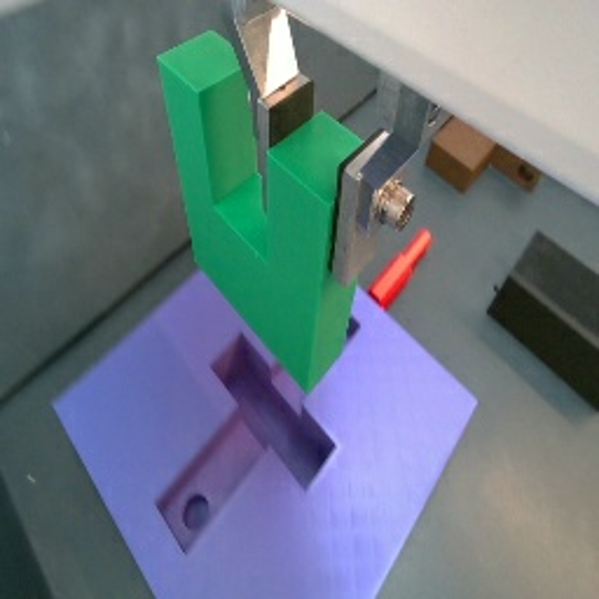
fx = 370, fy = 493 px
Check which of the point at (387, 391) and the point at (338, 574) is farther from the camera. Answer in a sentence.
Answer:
The point at (387, 391) is further away.
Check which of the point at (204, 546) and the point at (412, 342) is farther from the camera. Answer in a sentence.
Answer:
The point at (412, 342) is further away.
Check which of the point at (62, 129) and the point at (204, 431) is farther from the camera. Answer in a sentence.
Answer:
The point at (62, 129) is further away.
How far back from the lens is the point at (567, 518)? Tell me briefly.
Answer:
Roughly 302 millimeters.
